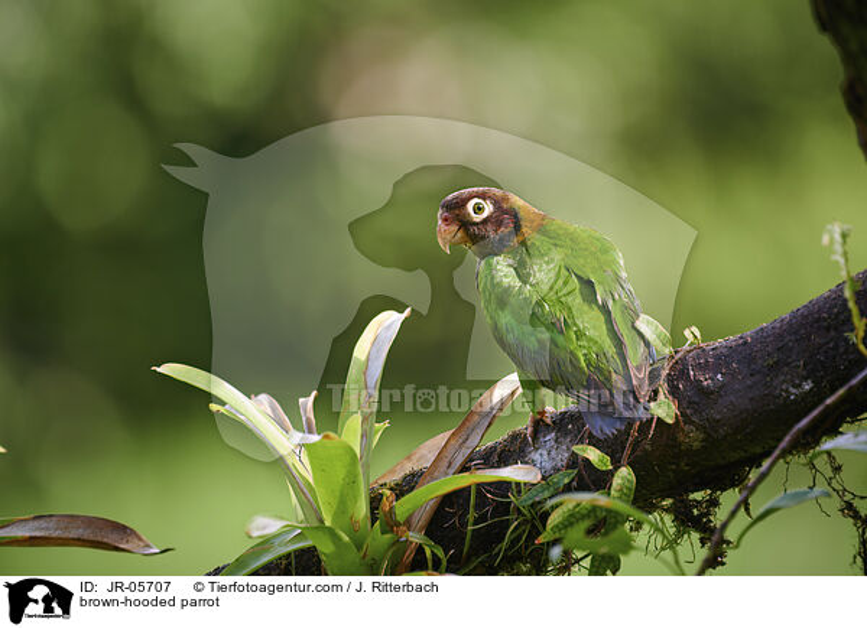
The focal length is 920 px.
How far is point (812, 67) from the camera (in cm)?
86.8
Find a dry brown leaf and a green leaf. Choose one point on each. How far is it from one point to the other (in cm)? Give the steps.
Dry brown leaf: pixel (460, 451), depth ≈ 58.6 cm
Green leaf: pixel (369, 380), depth ≈ 59.0 cm
Offset in the image plane ≈ 7.3 cm
Depth offset = 59.0 - 58.6 = 0.4 cm
Distance = √(offset in the image plane² + depth offset²) = √(7.3² + 0.4²) = 7.3 cm
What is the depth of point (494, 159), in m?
0.79
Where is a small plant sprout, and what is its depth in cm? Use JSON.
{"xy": [347, 468], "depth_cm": 53.0}
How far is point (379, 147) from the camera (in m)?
0.82
